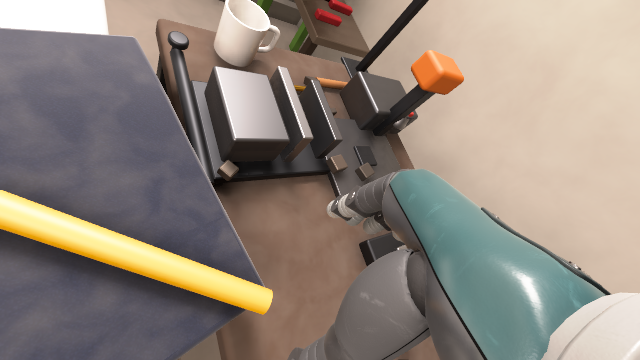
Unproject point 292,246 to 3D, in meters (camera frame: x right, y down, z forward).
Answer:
(-0.043, 0.103, 0.431)

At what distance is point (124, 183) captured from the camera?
28.5 centimetres

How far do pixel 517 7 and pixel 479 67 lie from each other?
21.7 cm

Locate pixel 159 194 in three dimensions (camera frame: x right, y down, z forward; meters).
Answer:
(-0.173, 0.016, 0.300)

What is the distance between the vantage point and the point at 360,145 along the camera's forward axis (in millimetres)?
617

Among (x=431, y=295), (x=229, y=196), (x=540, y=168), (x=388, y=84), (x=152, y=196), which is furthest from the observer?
(x=540, y=168)

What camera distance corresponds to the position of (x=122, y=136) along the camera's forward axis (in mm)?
304

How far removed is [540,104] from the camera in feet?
3.199

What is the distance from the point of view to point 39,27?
32.4 cm

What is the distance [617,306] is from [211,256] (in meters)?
0.310

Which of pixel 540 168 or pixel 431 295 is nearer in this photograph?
pixel 431 295

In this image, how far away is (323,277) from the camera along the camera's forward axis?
43.7 cm

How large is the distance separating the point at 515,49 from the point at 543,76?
14.4 centimetres

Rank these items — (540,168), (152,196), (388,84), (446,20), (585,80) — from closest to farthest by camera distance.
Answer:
(152,196) → (388,84) → (585,80) → (540,168) → (446,20)

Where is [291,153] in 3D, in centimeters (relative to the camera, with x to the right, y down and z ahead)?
(-4.6, -4.2, 44.5)

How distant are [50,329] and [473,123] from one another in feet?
4.285

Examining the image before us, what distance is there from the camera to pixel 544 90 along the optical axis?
0.964 metres

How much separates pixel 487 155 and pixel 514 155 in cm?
9.3

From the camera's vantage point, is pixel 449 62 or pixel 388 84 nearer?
pixel 449 62

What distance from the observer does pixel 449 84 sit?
519 millimetres

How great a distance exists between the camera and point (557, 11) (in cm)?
92.2

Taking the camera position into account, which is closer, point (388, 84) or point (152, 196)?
point (152, 196)

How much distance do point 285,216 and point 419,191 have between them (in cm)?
35.3
